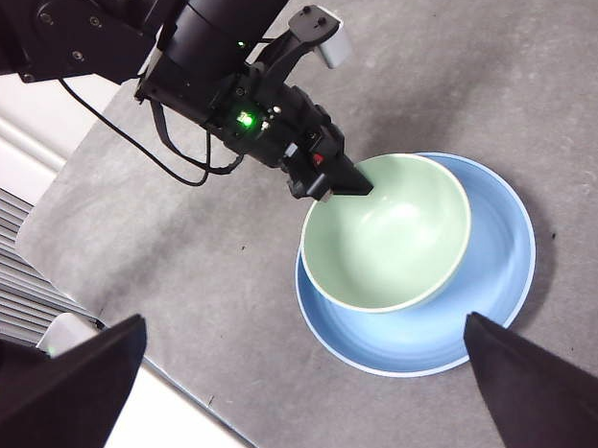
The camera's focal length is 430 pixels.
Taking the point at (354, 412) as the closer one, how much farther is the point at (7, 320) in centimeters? 113.0
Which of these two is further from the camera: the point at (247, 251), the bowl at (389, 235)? point at (247, 251)
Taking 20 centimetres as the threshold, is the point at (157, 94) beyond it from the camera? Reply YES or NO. YES.
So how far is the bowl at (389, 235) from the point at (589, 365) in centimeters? 17.3
